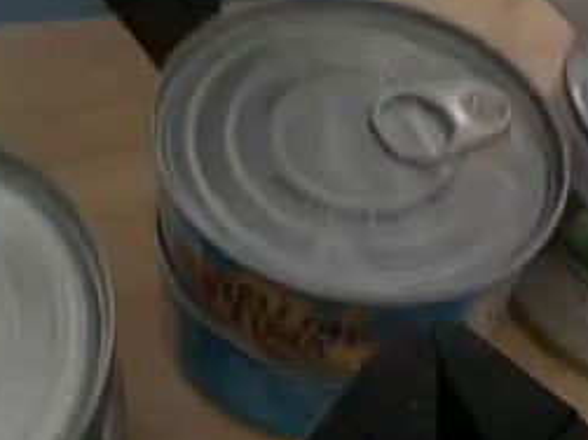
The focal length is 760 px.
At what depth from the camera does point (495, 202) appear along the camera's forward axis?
0.15 m

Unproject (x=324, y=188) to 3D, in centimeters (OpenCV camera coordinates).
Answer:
(0.6, -0.6, 14.5)

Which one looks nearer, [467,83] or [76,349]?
[76,349]

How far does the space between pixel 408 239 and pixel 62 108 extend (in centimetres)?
14.1

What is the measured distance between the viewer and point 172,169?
0.14 meters

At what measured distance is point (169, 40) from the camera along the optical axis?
0.630 feet

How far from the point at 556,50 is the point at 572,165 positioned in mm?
141

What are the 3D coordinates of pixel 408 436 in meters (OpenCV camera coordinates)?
(0.011, 0.020, 0.070)

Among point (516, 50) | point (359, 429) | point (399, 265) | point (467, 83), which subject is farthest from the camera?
point (516, 50)

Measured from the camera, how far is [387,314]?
0.13m

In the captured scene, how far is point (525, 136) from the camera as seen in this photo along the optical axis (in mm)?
159

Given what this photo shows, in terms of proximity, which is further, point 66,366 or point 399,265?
point 399,265

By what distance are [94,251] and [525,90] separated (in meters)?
0.10

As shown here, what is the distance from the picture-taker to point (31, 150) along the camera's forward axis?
227 mm

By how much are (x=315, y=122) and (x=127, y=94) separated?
11.0 centimetres

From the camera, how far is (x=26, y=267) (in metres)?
0.12

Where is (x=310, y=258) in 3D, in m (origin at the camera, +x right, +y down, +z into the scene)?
(0.003, 0.007, 0.134)

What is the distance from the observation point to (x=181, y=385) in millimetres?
183

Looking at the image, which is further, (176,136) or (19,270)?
(176,136)

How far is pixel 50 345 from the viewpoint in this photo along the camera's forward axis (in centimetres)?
11.6

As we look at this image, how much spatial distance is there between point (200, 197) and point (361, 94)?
46mm

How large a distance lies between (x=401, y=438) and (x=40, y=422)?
6.1 centimetres

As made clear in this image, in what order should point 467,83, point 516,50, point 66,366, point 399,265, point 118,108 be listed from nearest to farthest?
1. point 66,366
2. point 399,265
3. point 467,83
4. point 118,108
5. point 516,50
